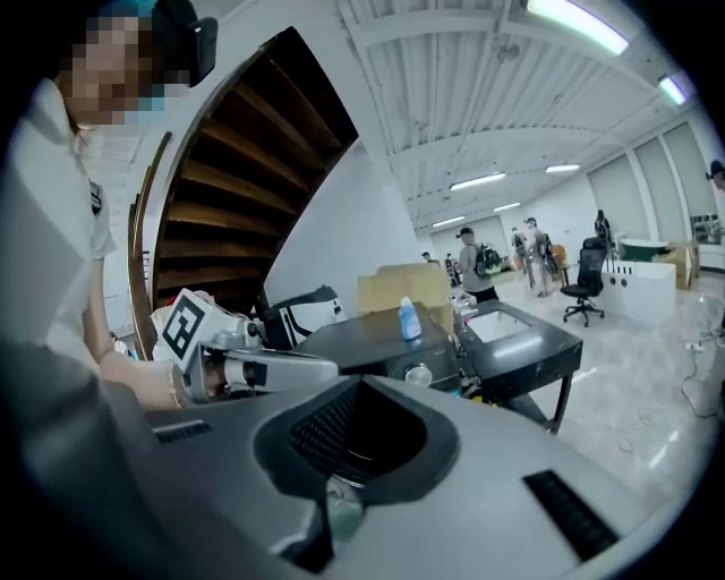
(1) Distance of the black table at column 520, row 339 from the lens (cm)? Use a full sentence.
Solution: Along the camera's viewing axis, the black table at column 520, row 339 is 64.1 centimeters out.
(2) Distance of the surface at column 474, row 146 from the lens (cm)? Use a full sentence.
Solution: Along the camera's viewing axis, the surface at column 474, row 146 is 183.1 centimeters out.
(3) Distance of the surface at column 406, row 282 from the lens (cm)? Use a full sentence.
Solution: Along the camera's viewing axis, the surface at column 406, row 282 is 100.1 centimeters out.
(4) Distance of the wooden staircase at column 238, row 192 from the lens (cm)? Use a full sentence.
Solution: Along the camera's viewing axis, the wooden staircase at column 238, row 192 is 93.3 centimeters out.
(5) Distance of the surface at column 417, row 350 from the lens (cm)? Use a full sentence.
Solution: Along the camera's viewing axis, the surface at column 417, row 350 is 37.3 centimeters out.
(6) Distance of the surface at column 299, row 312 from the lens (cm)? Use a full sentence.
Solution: Along the camera's viewing axis, the surface at column 299, row 312 is 128.8 centimeters out.
